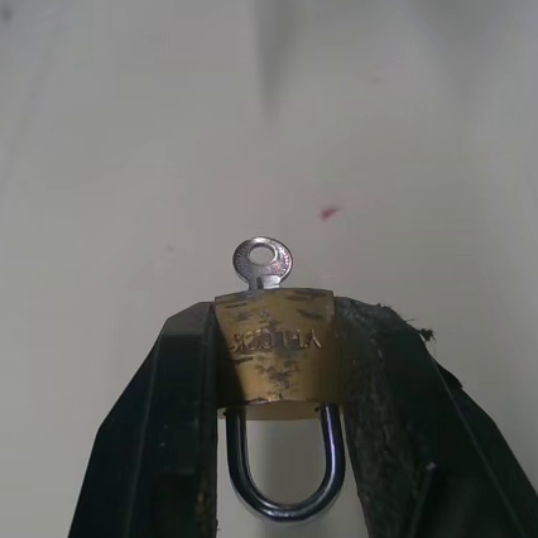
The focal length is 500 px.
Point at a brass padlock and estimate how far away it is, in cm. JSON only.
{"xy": [278, 375], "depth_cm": 8.6}
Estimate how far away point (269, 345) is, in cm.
8.7
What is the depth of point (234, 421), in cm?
8.9
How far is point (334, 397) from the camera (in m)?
0.086
